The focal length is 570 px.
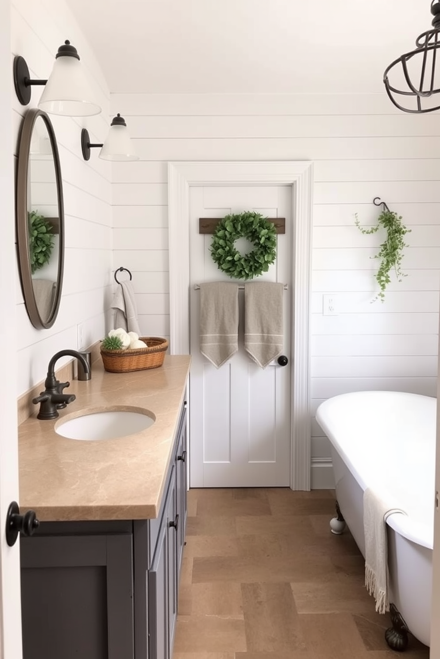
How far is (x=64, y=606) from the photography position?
4.18 ft

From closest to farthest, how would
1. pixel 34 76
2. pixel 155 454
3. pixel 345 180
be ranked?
1. pixel 155 454
2. pixel 34 76
3. pixel 345 180

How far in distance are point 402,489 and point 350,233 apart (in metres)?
1.58

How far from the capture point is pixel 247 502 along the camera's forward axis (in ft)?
11.8

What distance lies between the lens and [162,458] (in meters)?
1.53

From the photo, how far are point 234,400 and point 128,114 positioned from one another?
6.35ft

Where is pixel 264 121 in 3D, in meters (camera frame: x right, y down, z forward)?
(0.28, -1.30, 3.57)

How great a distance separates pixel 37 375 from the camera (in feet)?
6.76

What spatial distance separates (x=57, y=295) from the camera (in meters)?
2.23

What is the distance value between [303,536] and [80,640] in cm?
204

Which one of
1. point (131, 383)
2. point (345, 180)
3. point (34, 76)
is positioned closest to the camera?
point (34, 76)

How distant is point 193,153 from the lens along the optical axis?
11.7ft

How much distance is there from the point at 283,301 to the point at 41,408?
2.06 meters

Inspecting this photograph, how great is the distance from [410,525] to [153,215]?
7.88 feet

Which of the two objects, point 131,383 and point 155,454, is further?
point 131,383

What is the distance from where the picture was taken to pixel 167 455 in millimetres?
1550

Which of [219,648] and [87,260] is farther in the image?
[87,260]

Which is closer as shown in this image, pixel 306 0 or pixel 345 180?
pixel 306 0

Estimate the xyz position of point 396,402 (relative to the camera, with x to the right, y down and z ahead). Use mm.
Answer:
(1034, 427, 3340)

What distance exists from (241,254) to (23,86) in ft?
6.39

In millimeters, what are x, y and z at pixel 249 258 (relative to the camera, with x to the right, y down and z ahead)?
(181, -441, 3559)

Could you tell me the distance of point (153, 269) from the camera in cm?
363

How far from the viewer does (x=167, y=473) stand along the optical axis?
5.71ft
